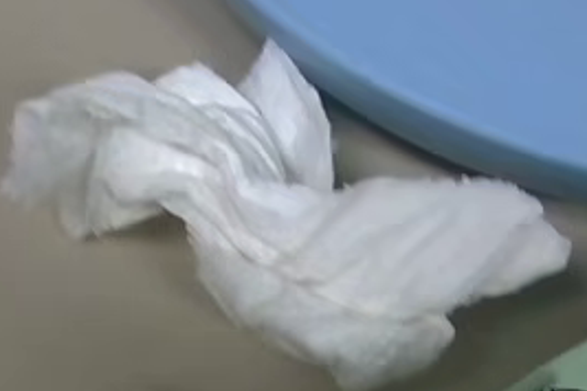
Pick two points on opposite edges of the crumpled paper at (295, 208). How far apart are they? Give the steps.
Real size ≈ 6.0 cm
Endpoints: (73, 83), (466, 304)
Size in pixels = √((466 - 73)² + (304 - 83)²) = 451 px
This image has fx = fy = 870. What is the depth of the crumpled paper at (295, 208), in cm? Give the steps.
Distance from the camera = focal length · real size / size in pixels = 870 · 6.0 / 451 = 11.6 cm
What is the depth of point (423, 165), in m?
0.146
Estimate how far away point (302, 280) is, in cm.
11.2
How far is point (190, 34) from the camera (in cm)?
16.4
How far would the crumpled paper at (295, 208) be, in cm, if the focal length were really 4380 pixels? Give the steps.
Distance from the camera = focal length · real size / size in pixels = 4380 · 6.0 / 451 = 58.3 cm
